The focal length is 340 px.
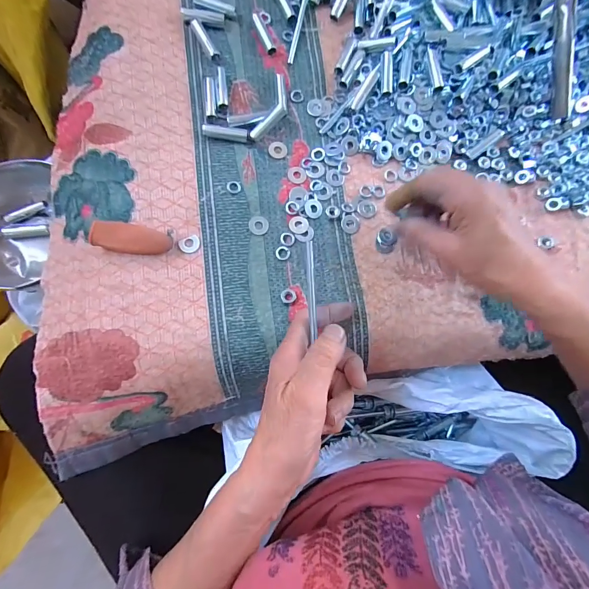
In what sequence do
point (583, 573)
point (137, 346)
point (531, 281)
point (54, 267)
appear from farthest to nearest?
point (54, 267), point (137, 346), point (531, 281), point (583, 573)

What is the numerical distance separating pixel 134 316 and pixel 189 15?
0.304 m

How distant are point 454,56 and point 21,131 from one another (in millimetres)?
767

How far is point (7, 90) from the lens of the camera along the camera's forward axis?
2.049 ft

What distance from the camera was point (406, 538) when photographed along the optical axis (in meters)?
0.244

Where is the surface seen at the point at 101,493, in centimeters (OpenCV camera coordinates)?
(-20.1, 20.8, 35.5)

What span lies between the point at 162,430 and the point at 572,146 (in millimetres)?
503

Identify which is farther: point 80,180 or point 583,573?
point 80,180

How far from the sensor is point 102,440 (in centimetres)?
30.9

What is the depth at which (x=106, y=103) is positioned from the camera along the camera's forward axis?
12.99 inches

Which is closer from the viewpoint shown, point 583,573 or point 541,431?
point 583,573

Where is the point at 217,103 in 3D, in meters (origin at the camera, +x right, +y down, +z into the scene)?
(-0.074, -0.186, 0.331)

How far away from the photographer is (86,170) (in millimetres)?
326

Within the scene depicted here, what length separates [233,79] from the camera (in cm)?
34.7

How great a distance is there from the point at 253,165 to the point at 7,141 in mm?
627

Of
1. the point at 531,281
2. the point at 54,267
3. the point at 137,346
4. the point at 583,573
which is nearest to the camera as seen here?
the point at 583,573

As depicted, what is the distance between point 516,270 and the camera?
25.1cm

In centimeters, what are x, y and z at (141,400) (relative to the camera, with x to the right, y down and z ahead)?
(-13.8, 9.6, 30.8)

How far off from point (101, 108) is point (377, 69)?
0.276m

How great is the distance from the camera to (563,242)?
0.346 m

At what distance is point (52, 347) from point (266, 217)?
22.5 cm

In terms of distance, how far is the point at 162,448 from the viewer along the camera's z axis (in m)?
0.404

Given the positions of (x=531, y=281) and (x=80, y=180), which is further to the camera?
(x=80, y=180)
